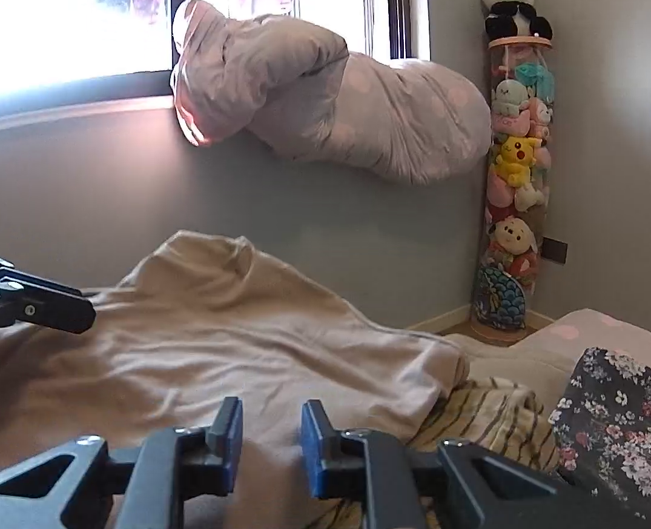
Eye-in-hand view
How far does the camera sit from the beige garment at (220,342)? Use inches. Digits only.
8.4

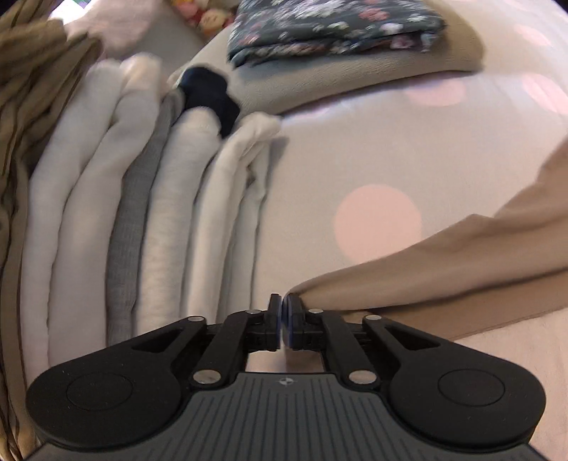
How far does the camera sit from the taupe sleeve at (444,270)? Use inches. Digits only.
5.6

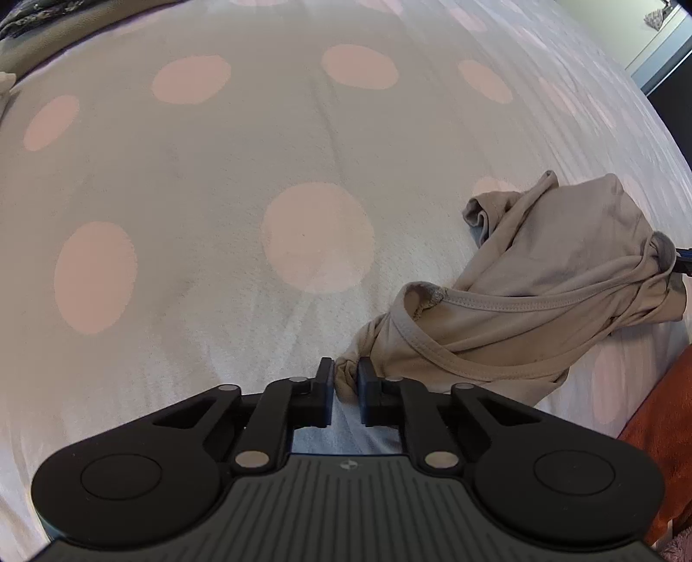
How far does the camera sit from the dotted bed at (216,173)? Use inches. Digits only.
7.4

